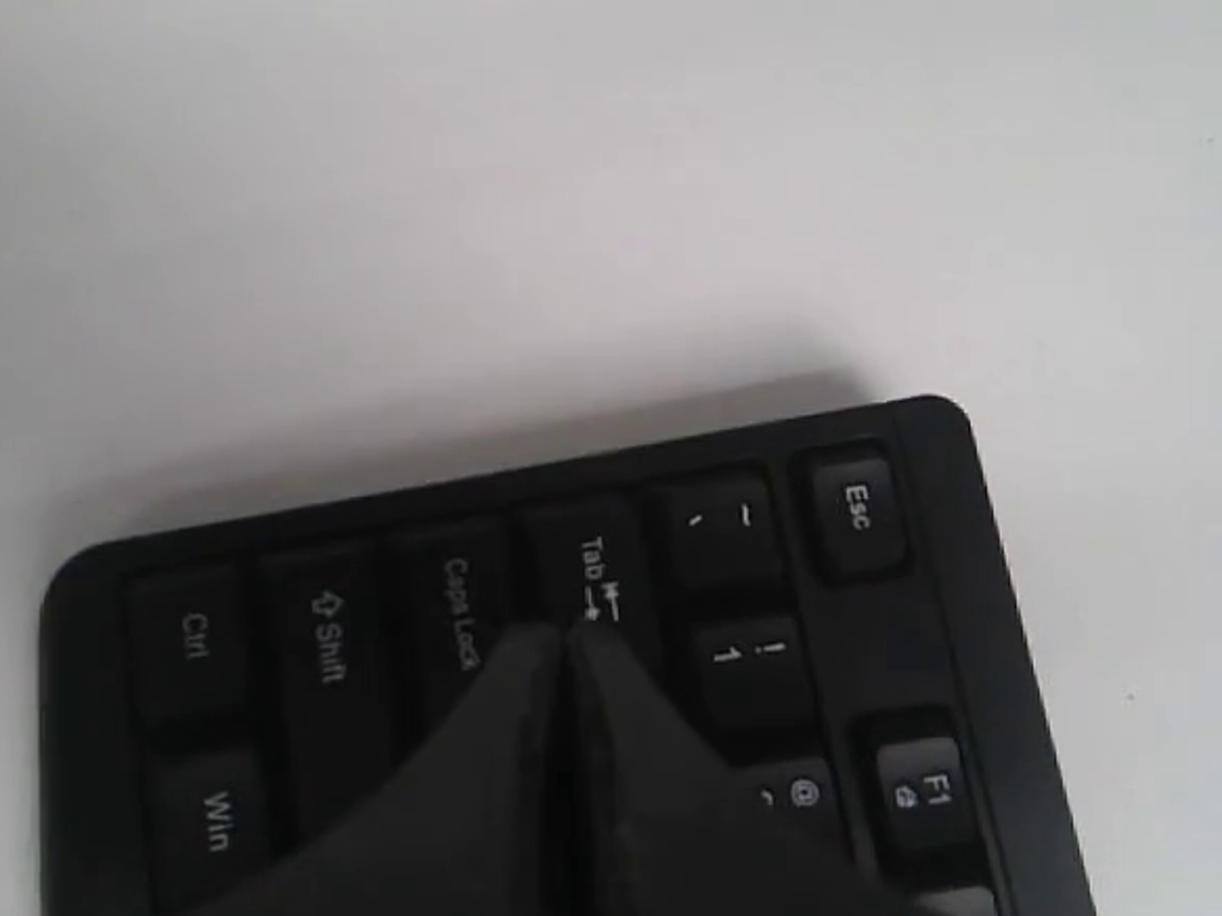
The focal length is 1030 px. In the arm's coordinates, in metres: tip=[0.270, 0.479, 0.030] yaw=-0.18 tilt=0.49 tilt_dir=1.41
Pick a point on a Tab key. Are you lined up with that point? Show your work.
Tab key: pixel (596, 566)
Going straight down, the gripper lands at: (555, 709)
Offset right in the picture ~ 0.005 m
Offset up in the picture ~ 0.022 m
Picture right, in the arm's axes = (cos(yaw), sin(yaw)) = (cos(-0.18), sin(-0.18)) = (0.984, -0.179)
Picture up, in the arm's axes = (-sin(yaw), cos(yaw)) = (0.179, 0.984)
Move = offset right * picture right + offset up * picture up = 0.005 * (0.984, -0.179) + 0.022 * (0.179, 0.984) = (0.009, 0.021) m
Goal = tip + move = (0.270, 0.479) + (0.009, 0.021) = (0.279, 0.500) m
Length of the move = sqrt(0.009**2 + 0.021**2) = 0.023 m
Lined up (within 0.02 m)? 0.023 >= 0.02, so no
